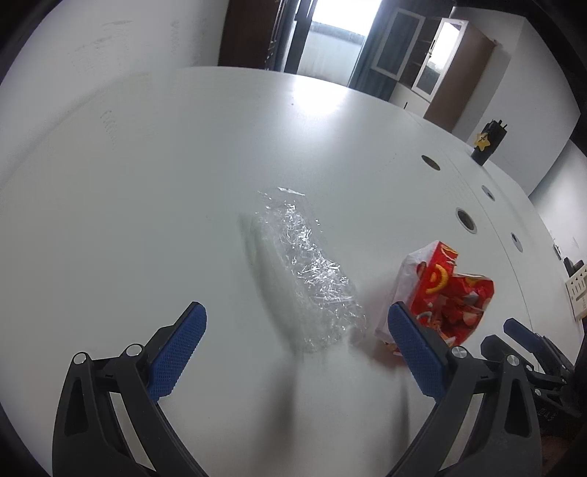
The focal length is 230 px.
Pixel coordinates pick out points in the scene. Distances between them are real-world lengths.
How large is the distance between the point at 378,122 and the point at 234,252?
20.71 inches

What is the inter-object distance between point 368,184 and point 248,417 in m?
0.31

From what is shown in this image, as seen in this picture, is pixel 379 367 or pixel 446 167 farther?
pixel 446 167

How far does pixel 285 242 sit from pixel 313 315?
0.07 metres

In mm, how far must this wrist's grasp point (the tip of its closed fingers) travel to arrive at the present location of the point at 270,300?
51

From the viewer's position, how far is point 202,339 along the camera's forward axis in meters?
0.14

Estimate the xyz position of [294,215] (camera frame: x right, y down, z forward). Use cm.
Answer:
(-0.1, -2.7, 23.0)

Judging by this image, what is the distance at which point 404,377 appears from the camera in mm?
156

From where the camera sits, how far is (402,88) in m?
1.95

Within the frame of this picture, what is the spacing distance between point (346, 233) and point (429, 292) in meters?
0.11

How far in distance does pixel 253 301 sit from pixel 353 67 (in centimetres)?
328.5

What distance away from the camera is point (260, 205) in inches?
9.18

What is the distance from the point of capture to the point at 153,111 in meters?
0.33

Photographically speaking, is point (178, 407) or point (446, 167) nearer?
point (178, 407)

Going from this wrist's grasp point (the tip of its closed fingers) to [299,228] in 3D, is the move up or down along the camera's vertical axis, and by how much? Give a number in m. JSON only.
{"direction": "up", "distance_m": 0.048}

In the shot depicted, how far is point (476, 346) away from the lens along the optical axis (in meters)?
0.19

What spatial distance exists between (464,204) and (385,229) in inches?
11.07

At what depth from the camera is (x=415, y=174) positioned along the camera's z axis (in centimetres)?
37.4

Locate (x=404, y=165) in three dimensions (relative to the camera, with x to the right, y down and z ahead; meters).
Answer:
(0.208, -0.147, 0.381)

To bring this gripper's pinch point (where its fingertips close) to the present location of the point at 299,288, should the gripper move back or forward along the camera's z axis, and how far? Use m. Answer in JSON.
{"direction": "forward", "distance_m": 0.054}

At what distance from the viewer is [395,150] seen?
1.357 feet

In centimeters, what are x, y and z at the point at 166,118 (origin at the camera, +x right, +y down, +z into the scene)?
(-23.4, -22.4, 31.3)

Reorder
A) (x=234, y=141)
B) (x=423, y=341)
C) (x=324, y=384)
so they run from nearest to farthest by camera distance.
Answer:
1. (x=423, y=341)
2. (x=324, y=384)
3. (x=234, y=141)

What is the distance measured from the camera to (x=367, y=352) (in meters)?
0.17

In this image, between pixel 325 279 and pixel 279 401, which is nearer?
pixel 279 401

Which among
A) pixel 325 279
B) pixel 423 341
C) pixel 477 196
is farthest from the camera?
pixel 477 196

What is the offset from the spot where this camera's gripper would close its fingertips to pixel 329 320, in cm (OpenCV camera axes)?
(2.7, 2.9, 4.6)
